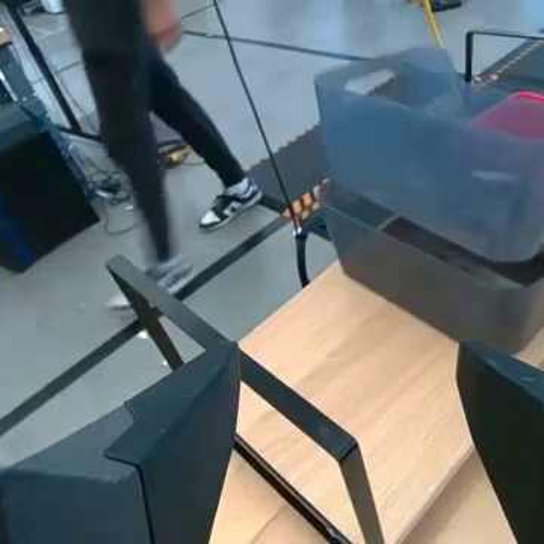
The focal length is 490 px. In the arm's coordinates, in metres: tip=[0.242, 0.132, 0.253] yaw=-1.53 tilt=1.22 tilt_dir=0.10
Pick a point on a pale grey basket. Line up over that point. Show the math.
Pale grey basket: pixel (461, 144)
Where the gripper would land: below the picture
Offset right in the picture ≈ 0.071 m
Offset up in the picture ≈ 0.184 m
Picture right, in the arm's axes = (cos(yaw), sin(yaw)) = (cos(-1.53), sin(-1.53)) = (0.041, -0.999)
Picture up, in the arm's axes = (-sin(yaw), cos(yaw)) = (0.999, 0.041)
Move = offset right · picture right + offset up · picture up = 0.071 · (0.041, -0.999) + 0.184 · (0.999, 0.041) = (0.187, -0.063) m
New position = tip + move = (0.242, 0.132) + (0.187, -0.063) = (0.429, 0.069) m
Length of the move = √(0.187² + (-0.063)²) = 0.197 m
Already lined up (within 0.02 m)? 0.197 ≥ 0.02, so no
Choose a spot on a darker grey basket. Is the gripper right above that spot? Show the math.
Darker grey basket: pixel (469, 287)
Where the gripper would land: below the picture
Offset right in the picture ≈ 0.077 m
Offset up in the picture ≈ 0.176 m
Picture right, in the arm's axes = (cos(yaw), sin(yaw)) = (cos(-1.53), sin(-1.53)) = (0.041, -0.999)
Picture up, in the arm's axes = (-sin(yaw), cos(yaw)) = (0.999, 0.041)
Move = offset right · picture right + offset up · picture up = 0.077 · (0.041, -0.999) + 0.176 · (0.999, 0.041) = (0.179, -0.070) m
New position = tip + move = (0.242, 0.132) + (0.179, -0.070) = (0.421, 0.062) m
Length of the move = √(0.179² + (-0.070)²) = 0.192 m
Lined up (within 0.02 m)? 0.192 ≥ 0.02, so no
